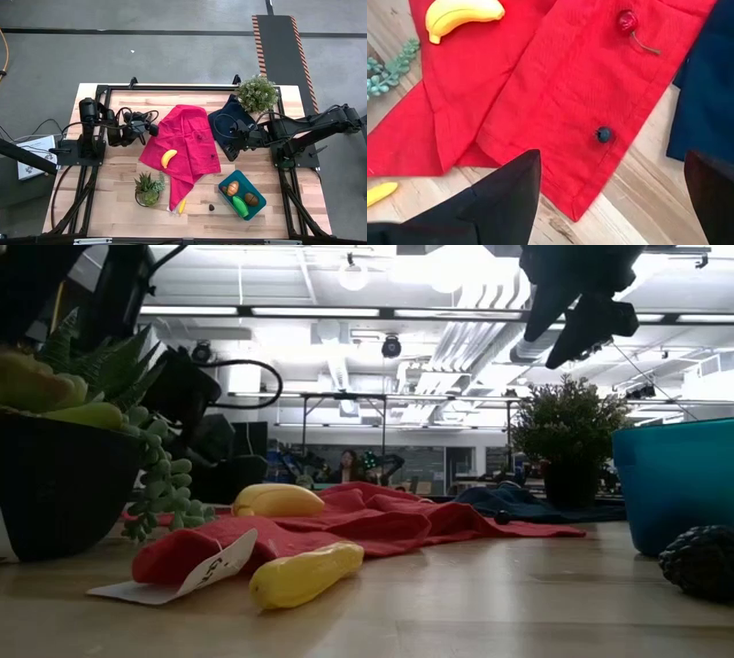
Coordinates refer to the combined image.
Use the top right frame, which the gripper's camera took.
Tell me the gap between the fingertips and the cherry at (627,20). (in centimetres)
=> 20.3 centimetres
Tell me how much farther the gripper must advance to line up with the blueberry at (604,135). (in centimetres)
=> 15.0 centimetres
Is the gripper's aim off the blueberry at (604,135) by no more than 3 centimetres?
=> nope
